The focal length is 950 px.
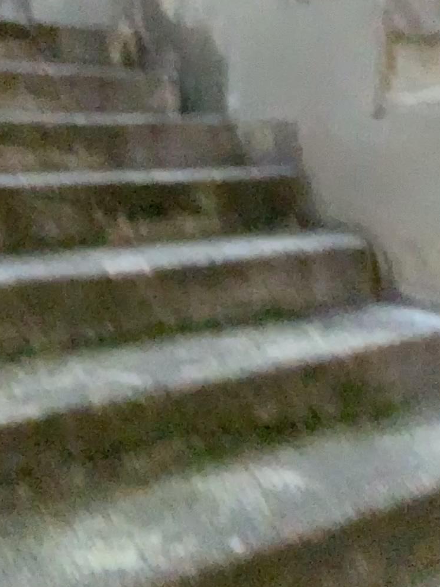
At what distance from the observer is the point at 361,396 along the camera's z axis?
199cm

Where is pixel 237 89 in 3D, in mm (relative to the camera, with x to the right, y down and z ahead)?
(54, -618, 2839)

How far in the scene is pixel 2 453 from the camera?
1.54 m

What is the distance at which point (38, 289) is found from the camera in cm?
190

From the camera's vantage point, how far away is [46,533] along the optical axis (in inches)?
54.6

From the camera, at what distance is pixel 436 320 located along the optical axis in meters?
2.25

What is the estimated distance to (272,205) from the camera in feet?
8.76

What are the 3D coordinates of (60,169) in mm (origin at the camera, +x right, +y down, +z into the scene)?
(-413, -319, 2418)

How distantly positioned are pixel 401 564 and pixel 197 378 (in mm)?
461

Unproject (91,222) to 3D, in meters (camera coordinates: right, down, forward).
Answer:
(-0.31, -0.17, 2.28)

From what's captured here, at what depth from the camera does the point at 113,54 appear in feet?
10.2

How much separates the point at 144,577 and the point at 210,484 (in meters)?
0.28

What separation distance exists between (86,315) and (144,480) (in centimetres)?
39

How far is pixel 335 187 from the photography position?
2515 mm

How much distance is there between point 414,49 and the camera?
2240 mm
